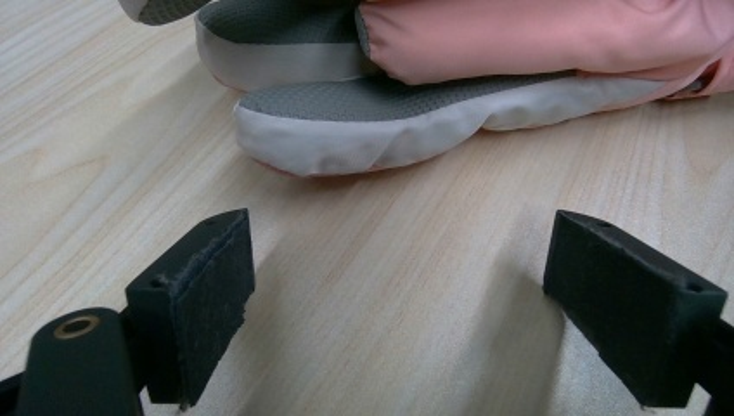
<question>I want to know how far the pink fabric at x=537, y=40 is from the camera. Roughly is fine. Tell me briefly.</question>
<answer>Around 4 inches.</answer>
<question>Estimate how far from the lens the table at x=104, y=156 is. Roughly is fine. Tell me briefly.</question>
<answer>About 5 inches from the camera.</answer>
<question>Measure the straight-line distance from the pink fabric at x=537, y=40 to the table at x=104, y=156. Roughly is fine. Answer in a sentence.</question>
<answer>It's about 5 inches.</answer>
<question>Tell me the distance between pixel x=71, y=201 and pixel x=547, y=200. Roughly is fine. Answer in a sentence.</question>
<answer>My estimate is 6 inches.</answer>
